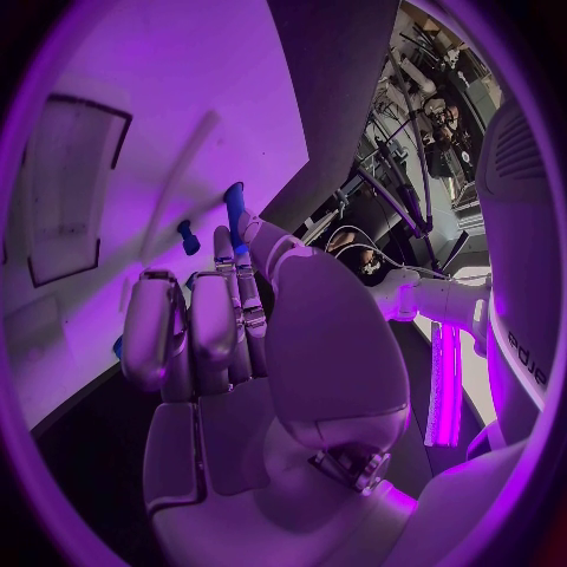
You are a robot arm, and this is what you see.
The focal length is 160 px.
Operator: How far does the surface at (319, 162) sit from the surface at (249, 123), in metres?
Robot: 0.19 metres.
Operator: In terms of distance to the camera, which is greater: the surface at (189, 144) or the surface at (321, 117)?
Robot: The surface at (321, 117).
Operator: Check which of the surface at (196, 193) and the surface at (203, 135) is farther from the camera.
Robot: The surface at (196, 193).
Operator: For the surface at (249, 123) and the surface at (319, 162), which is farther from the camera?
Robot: The surface at (319, 162).
